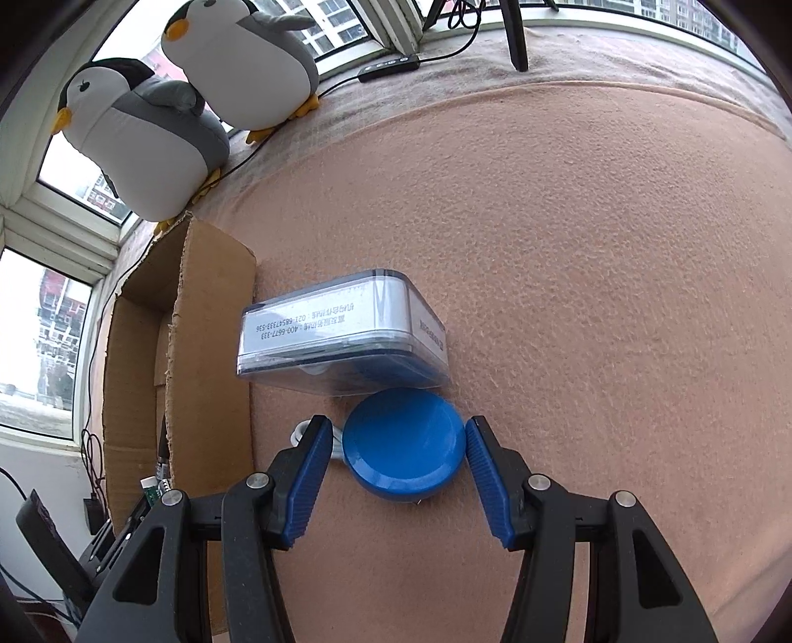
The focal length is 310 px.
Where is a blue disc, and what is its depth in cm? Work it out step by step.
Location: (402, 443)
Opposite edges: (342, 445), (465, 445)
Size in the image = 465 − 342 = 123 px
Actual size ≈ 4.8 cm
Depth = focal length × actual size ÷ size in the image = 310 × 4.8 ÷ 123 = 12.1 cm
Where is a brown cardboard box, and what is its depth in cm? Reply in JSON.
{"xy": [177, 313], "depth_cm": 12.7}
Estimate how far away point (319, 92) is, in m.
0.266
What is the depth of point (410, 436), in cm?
11.5
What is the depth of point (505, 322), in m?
0.136
